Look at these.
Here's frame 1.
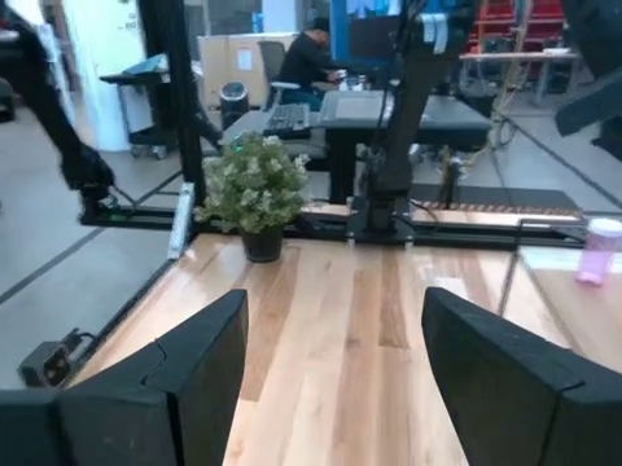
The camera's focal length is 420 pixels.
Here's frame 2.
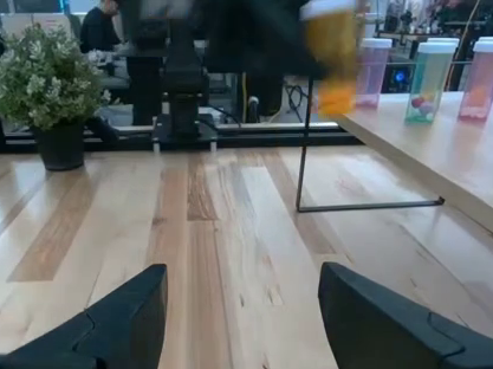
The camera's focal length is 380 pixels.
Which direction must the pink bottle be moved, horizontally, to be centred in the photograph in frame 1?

Left.

